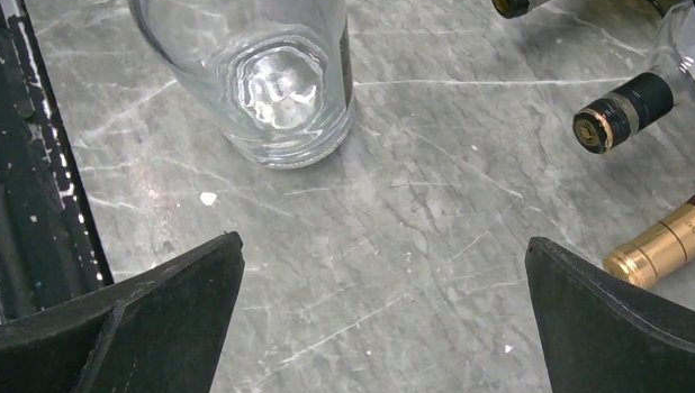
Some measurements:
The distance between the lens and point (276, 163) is 32.7 cm.
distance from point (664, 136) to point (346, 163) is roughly 22.7 cm
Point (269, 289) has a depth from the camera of 31.9 cm.
